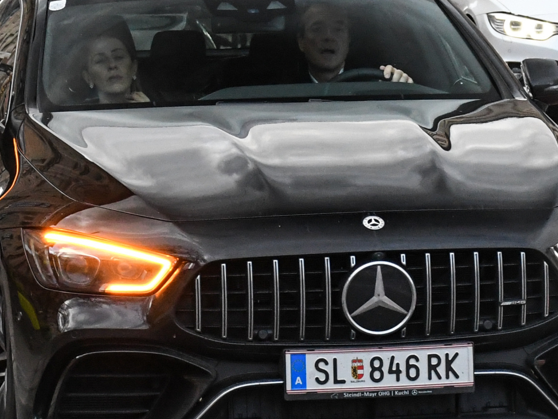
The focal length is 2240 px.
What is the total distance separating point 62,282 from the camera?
18.8 ft

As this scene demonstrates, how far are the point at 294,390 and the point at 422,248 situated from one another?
48 cm

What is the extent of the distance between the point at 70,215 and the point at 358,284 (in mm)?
781

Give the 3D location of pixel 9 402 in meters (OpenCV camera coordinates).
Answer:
(-0.71, 0.51, 5.95)

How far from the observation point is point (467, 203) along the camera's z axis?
5820mm

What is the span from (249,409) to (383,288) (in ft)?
1.53

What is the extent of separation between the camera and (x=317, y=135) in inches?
247

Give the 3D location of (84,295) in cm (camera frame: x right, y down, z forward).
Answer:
(-49, 22, 569)

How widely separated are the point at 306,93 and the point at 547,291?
133 cm

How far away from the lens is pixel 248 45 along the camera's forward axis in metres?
6.94

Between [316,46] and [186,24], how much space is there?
0.41 meters

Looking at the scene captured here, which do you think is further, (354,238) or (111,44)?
(111,44)

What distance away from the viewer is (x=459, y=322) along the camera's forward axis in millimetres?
5721

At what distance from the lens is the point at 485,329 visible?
18.8 ft

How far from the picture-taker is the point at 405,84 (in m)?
6.94

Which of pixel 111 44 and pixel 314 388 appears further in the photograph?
pixel 111 44

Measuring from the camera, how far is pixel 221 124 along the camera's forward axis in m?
6.44

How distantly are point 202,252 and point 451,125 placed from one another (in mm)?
1153

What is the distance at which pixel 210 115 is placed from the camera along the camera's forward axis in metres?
6.56

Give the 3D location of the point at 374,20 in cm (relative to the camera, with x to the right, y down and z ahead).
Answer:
(30, -60, 711)
